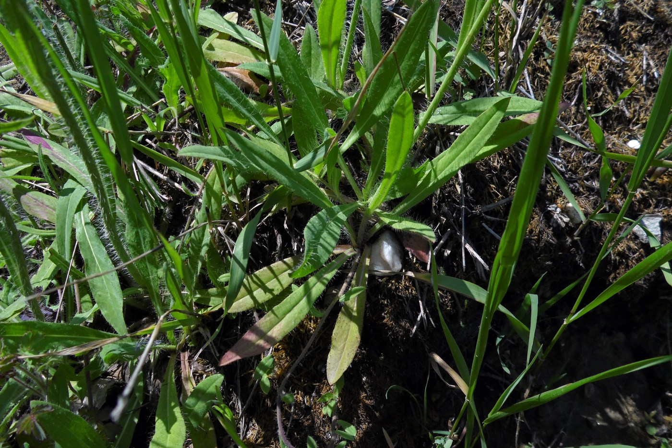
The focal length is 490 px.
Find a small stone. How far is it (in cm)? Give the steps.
Position in the image: (386, 255)
Endpoints: (382, 275), (389, 231)
Size in the image = sqrt((389 - 382)^2 + (275 - 231)^2) = 45 px
Actual size ≈ 2.3 cm
Depth = focal length * actual size / size in the image = 490 * 2.3 / 45 = 25.0 cm
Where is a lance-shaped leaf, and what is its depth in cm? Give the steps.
Position in the image: (348, 325)
Endpoints: (333, 382), (369, 247)
Size in the image = sqrt((369 - 333)^2 + (382 - 247)^2) = 140 px
Actual size ≈ 6.8 cm
Depth = focal length * actual size / size in the image = 490 * 6.8 / 140 = 23.8 cm
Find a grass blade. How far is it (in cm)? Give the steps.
Position in the image: (241, 260)
Endpoints: (225, 310), (263, 208)
Size in the image = sqrt((263 - 225)^2 + (310 - 208)^2) = 109 px
Actual size ≈ 4.6 cm
Depth = focal length * actual size / size in the image = 490 * 4.6 / 109 = 20.7 cm
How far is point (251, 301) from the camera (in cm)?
23.4
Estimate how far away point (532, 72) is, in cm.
28.5
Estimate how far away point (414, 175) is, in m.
0.22
